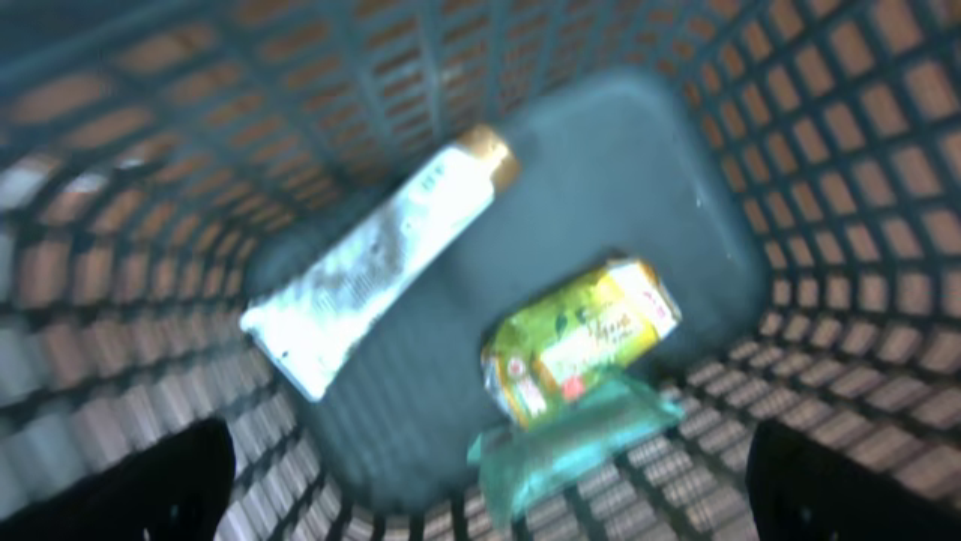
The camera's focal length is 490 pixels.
Do I correct left or right to get aligned with the green packet near 581,332? Tell me briefly. Answer: Compared with the jaws, the green packet near 581,332 is off to the right.
Find the depth of the green packet near 581,332. Tell me briefly. Answer: In this image, the depth of the green packet near 581,332 is roughly 13.1 inches.
